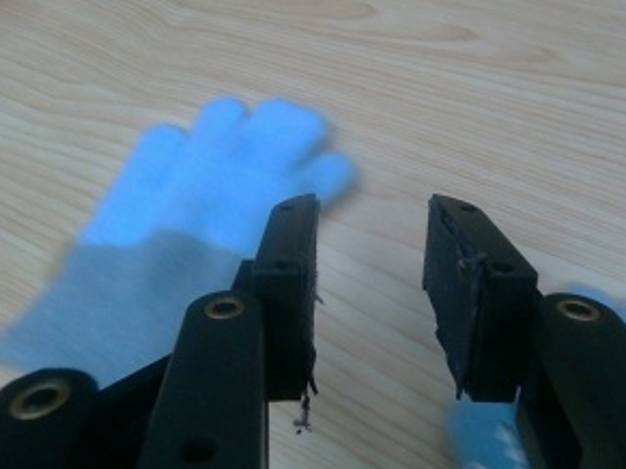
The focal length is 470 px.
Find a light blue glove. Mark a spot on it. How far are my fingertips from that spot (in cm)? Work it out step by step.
Where the fingertips would meet: at (363, 242), depth ≈ 11.2 cm
Light blue glove: at (171, 235), depth ≈ 15.7 cm
Ahead = object depth - fingertip depth = 15.7 - 11.2 = 4.5 cm
Right of the fingertips ≈ -6.1 cm
Down from the fingertips ≈ 0.1 cm
Straight-line distance = sqrt(ahead^2 + right^2 + down^2) = sqrt(4.5^2 + (-6.1)^2 + 0.1^2) = 7.6 cm
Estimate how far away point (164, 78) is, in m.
0.22
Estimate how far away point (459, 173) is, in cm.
17.8
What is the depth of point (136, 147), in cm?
19.4
